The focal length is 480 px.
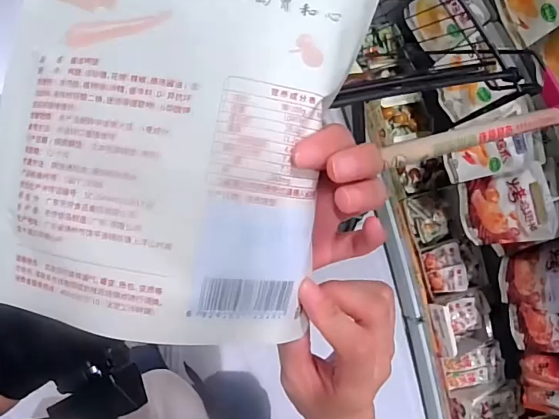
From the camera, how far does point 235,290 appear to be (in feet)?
0.675

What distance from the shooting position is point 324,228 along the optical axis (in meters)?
0.243

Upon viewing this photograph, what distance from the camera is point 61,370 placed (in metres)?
0.266

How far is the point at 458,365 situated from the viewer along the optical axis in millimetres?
1340

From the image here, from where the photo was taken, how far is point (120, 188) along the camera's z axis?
0.634 ft

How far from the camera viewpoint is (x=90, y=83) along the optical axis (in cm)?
18.7

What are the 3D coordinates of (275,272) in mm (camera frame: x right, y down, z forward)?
(-2, 28, 211)

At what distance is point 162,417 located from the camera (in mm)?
428

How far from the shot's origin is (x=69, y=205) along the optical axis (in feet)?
0.631

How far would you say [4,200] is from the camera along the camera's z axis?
19.5 cm

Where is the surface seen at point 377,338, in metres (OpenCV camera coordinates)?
(0.049, 0.064, 0.226)
